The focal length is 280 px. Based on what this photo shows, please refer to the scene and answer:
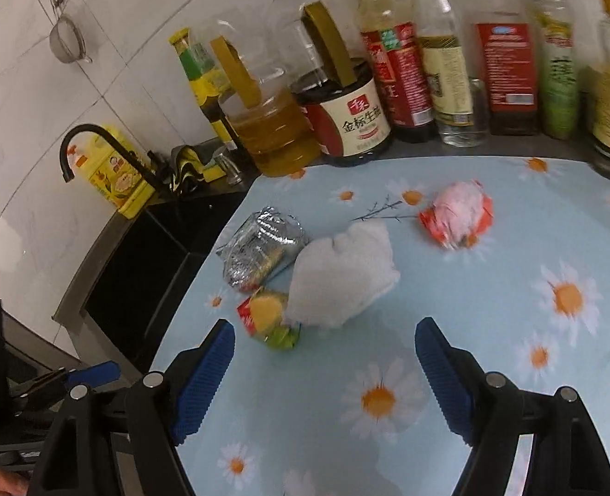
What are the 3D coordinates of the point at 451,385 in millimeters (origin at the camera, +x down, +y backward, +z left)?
(45, -75, -47)

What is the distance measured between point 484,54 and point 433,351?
29.0 centimetres

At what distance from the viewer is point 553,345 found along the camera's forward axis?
129 millimetres

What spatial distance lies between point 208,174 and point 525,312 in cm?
52.0

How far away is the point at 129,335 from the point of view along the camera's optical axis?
60.6 cm

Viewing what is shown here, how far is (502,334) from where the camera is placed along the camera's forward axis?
0.15 metres

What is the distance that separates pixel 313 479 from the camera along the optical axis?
15.1 centimetres

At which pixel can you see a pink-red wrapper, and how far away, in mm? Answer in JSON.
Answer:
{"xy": [457, 212], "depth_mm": 188}

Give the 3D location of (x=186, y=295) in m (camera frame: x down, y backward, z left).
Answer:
(0.060, -0.333, 0.150)

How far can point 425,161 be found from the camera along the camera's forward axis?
0.962 ft

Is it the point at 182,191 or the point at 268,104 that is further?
the point at 182,191

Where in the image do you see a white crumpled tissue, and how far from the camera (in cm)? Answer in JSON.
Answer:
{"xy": [343, 276], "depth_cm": 20.7}

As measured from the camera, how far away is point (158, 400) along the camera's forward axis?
2.66 inches

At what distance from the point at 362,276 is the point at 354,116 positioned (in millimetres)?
189

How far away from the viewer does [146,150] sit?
68.9 cm

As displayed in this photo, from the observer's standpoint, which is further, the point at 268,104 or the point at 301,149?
the point at 301,149

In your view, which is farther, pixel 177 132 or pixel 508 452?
pixel 177 132

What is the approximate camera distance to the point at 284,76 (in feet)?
1.03

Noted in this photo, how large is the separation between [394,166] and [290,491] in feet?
1.11
